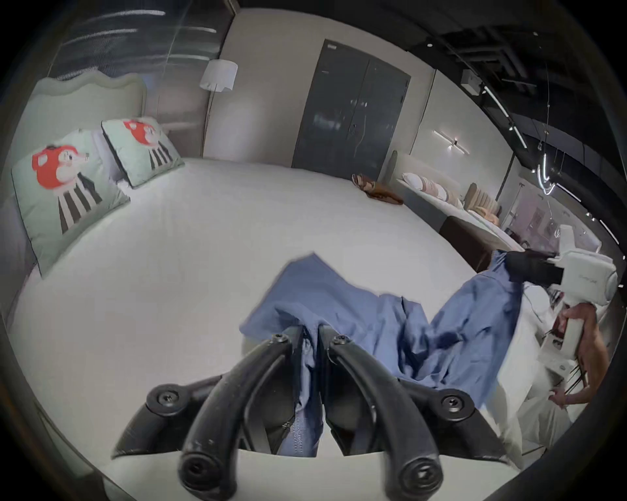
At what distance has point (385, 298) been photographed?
0.351 m

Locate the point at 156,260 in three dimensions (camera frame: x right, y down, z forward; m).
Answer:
(-0.316, 0.021, 0.284)

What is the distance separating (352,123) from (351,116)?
0.120 meters

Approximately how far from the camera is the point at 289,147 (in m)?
2.412

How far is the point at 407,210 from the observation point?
3.421ft

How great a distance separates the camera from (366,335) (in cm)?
25.6

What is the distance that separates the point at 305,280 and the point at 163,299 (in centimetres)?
25.8

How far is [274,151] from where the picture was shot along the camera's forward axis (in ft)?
7.897

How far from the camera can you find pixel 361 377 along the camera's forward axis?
0.061 metres

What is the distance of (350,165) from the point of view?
2730 mm

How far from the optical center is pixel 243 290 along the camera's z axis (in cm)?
29.7

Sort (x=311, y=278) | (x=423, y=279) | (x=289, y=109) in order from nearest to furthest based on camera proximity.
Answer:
1. (x=311, y=278)
2. (x=423, y=279)
3. (x=289, y=109)

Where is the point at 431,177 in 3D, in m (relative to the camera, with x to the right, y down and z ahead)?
(2.087, -1.291, 2.705)

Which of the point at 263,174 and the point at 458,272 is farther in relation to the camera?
the point at 263,174

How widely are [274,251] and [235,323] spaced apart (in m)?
0.193

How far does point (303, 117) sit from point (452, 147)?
9.426 feet

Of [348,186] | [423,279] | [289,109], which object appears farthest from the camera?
[289,109]

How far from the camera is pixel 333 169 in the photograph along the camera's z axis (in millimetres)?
2743

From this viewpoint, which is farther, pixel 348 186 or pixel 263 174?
pixel 348 186

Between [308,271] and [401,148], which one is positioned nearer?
[308,271]

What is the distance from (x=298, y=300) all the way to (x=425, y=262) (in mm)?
473

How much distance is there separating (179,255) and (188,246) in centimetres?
3.4

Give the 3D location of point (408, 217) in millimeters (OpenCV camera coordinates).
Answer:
(508, -178, 914)
